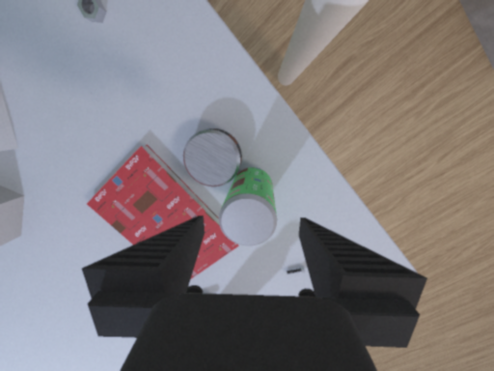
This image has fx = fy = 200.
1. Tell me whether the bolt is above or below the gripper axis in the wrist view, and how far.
8.3in down
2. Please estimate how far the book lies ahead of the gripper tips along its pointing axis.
7.9in
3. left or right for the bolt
Right
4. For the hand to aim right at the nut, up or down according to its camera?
Up
